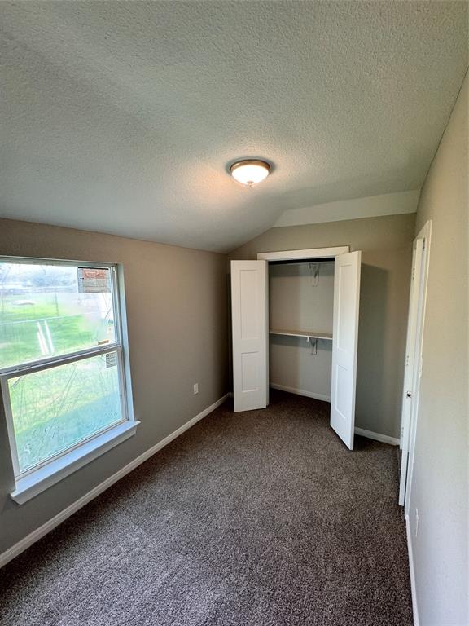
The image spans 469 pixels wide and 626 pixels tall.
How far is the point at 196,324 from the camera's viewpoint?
10.5 ft

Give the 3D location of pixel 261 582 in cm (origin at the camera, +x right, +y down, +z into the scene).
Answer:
(16, 153, 148)

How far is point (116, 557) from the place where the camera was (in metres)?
1.64

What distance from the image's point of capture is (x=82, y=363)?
2.13 m

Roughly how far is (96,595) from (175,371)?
1732 millimetres

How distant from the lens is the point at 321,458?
8.29 feet

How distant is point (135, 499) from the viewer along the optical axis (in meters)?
2.09

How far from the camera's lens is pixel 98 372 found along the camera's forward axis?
226 centimetres

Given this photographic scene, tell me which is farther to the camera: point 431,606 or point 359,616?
point 359,616

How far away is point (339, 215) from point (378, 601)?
9.71 ft

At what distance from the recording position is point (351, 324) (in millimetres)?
2535

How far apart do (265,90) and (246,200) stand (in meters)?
1.29

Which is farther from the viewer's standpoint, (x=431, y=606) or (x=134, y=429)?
(x=134, y=429)

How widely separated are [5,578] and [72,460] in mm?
635

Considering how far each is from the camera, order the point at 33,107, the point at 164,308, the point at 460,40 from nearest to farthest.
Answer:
the point at 460,40, the point at 33,107, the point at 164,308

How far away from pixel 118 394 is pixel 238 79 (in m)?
2.45

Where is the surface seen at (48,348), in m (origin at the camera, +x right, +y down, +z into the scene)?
(-1.35, 0.26, 1.89)

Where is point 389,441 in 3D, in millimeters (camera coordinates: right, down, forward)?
(1657, 1370, 2781)

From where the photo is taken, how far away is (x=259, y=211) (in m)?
2.68

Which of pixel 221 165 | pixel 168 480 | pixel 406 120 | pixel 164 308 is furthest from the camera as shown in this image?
pixel 164 308

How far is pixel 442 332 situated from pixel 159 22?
59.4 inches

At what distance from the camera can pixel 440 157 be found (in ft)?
4.53
